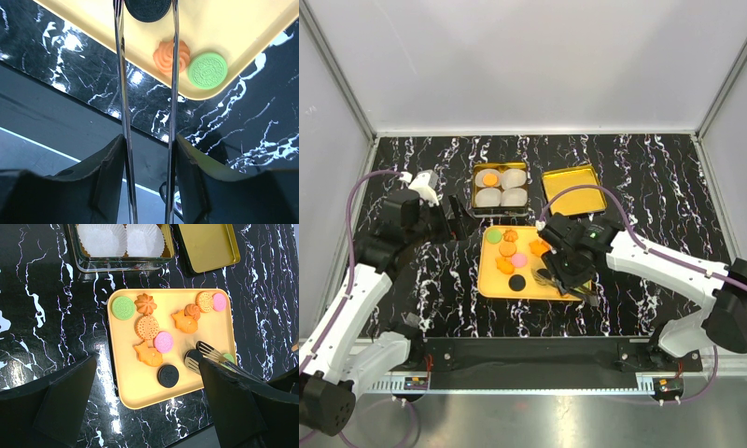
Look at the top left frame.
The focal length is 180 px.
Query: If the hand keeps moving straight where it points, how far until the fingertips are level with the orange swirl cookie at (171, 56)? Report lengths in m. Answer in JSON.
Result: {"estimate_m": 0.096}
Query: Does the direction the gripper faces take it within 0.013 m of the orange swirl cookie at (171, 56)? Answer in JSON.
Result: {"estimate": false}
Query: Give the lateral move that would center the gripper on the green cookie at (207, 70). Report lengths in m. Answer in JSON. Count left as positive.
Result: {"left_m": -0.067}
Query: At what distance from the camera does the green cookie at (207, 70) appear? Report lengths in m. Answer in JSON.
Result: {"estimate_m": 0.211}
